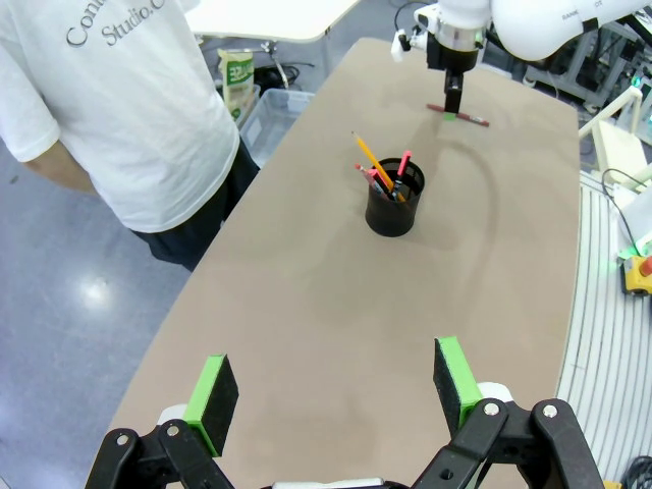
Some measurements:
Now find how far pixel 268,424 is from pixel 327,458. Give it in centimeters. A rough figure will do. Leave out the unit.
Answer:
9
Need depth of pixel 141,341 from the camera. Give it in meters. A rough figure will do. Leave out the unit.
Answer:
1.48
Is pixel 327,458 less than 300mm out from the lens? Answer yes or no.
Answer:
no
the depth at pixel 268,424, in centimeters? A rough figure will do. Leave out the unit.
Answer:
47
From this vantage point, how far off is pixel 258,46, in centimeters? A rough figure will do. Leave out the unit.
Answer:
239
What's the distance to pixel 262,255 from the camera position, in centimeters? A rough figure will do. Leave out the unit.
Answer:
58
